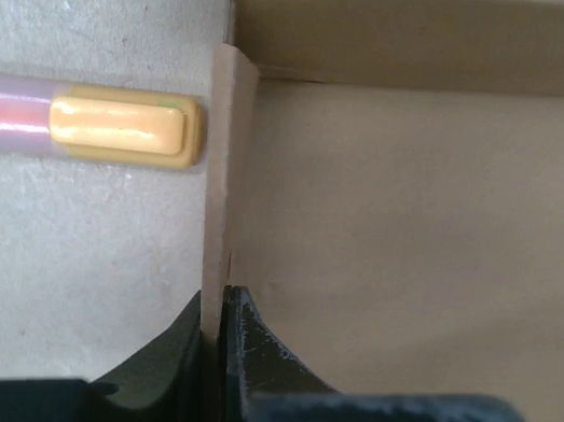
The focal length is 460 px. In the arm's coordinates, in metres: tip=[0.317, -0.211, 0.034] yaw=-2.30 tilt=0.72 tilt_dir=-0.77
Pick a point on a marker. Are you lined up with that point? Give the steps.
Marker: at (12, 117)
Spot straight below the gripper: (224, 276)
Gap right in the picture: about -0.066 m
Gap up in the picture: about 0.055 m
Picture right, in the arm's axes = (cos(yaw), sin(yaw)) = (cos(-2.30), sin(-2.30)) = (-0.666, -0.746)
Picture up, in the arm's axes = (-sin(yaw), cos(yaw)) = (0.746, -0.666)
Move = gap right * picture right + gap up * picture up = -0.066 * (-0.666, -0.746) + 0.055 * (0.746, -0.666) = (0.085, 0.013) m
Target = tip + move = (0.317, -0.211) + (0.085, 0.013) = (0.402, -0.198) m
Length of the move = sqrt(0.085^2 + 0.013^2) = 0.086 m
Lined up (within 0.02 m)? 0.086 >= 0.02, so no
